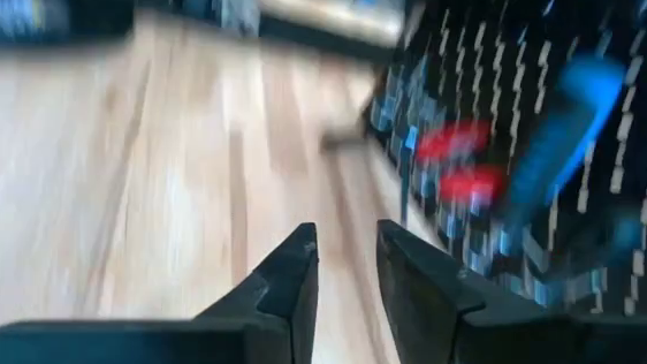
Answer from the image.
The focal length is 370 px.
Operator: the red-handled pliers @ (x=470, y=183) or the surface at (x=442, y=2) nearer to camera
Robot: The red-handled pliers @ (x=470, y=183), I think.
Operator: Of the blue-handled screwdriver @ (x=568, y=128) and the surface at (x=503, y=363), which is a longer way from the camera?
Robot: Farther: the blue-handled screwdriver @ (x=568, y=128)
Operator: I'd like the distance from the camera to the surface at (x=56, y=114).
Robot: It's roughly 32.9 cm from the lens.
Operator: From this vantage point, how far off is the surface at (x=311, y=103)?
Robot: The depth is 48.5 cm.
Operator: What depth does the camera see the surface at (x=347, y=116) at?
Robot: 49.9 cm.
Operator: What's the camera depth reading for the surface at (x=268, y=54)?
Robot: I'd estimate 51.2 cm.
Operator: I want to know how far the red-handled pliers @ (x=470, y=183) is from the blue-handled screwdriver @ (x=568, y=128).
Robot: Roughly 7.7 cm in a straight line.
